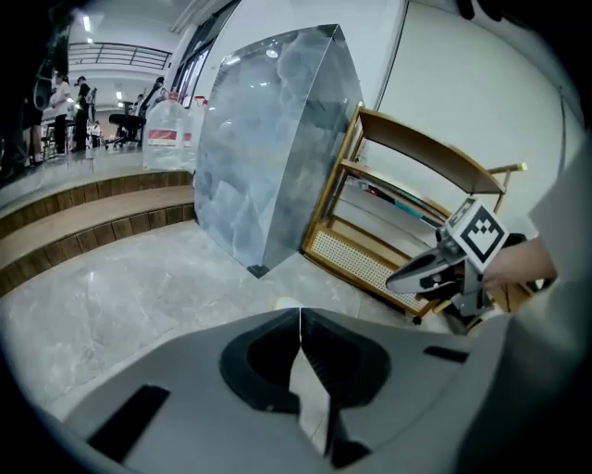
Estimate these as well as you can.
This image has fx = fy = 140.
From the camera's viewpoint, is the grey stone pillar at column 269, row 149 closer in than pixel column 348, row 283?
Yes
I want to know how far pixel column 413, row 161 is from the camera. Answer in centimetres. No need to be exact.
64 centimetres
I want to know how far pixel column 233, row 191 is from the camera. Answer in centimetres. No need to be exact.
42 centimetres
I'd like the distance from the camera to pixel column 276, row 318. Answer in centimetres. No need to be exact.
9 centimetres
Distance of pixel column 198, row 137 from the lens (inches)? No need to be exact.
28 inches
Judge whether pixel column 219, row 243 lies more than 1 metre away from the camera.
No
